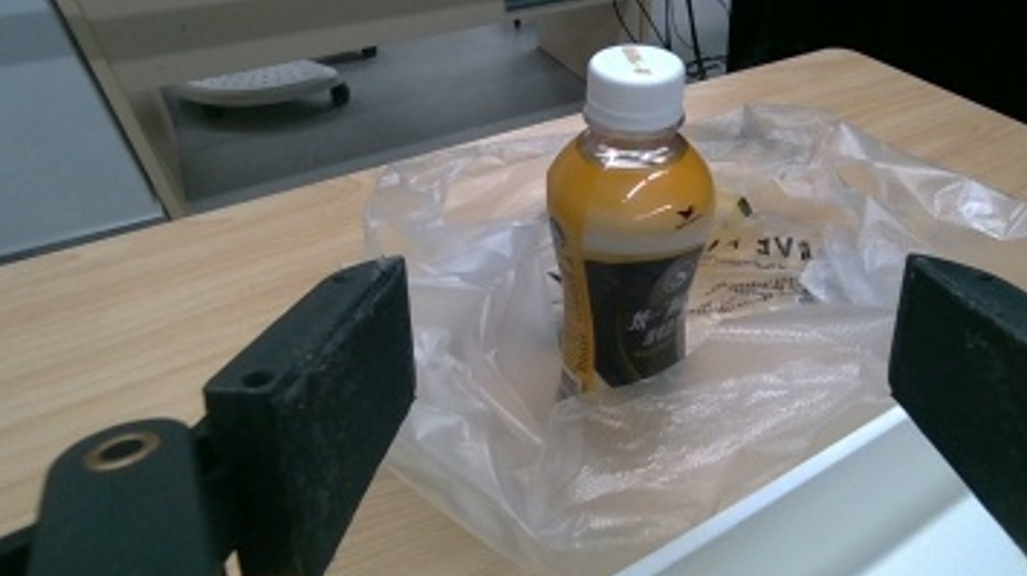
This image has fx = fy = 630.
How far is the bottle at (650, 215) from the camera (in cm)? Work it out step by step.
Real span ≈ 5.4 cm
Edge pixels: (551, 222), (713, 212)
Apparent span = sqrt((713 - 551)^2 + (222 - 212)^2) = 162 px
Distance = focal length * real span / apparent span = 630 * 5.4 / 162 = 21.0 cm
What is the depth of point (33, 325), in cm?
32.9
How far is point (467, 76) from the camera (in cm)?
198.5
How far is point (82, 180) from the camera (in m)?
1.20
